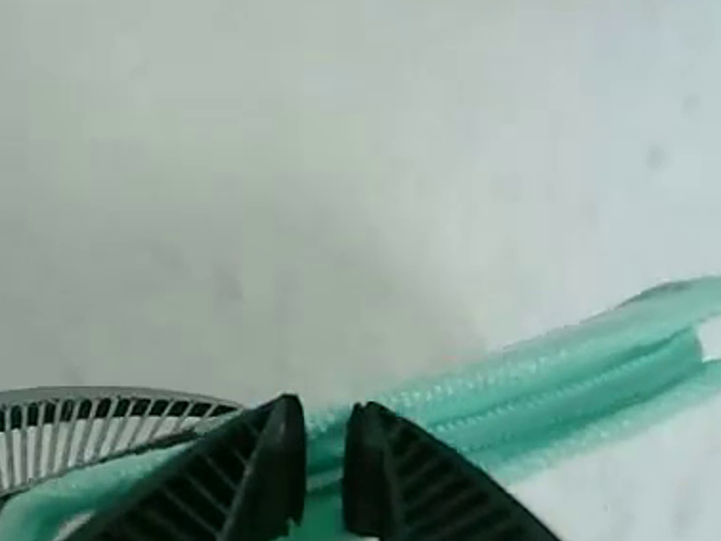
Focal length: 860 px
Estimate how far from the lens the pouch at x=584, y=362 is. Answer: 177 millimetres
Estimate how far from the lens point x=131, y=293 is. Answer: 343 millimetres
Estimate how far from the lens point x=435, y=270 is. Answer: 352 millimetres
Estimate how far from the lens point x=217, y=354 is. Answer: 337 millimetres
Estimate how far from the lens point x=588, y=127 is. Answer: 374 millimetres
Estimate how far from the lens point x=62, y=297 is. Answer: 342 millimetres
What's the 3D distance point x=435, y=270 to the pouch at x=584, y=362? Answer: 176 millimetres
